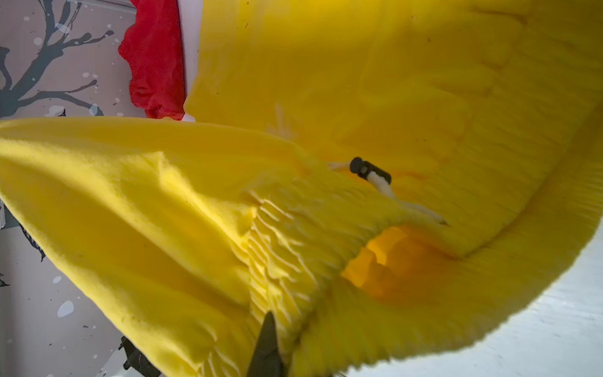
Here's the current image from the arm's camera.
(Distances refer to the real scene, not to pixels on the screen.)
point-to-point distance the spot at (14, 234)–the spot at (1, 332): 7.5 inches
point-to-point distance the spot at (42, 42)–the spot at (50, 291): 22.1 inches
depth of the spot at (336, 45): 9.8 inches
distance between the spot at (336, 45) and the spot at (122, 77): 29.9 inches
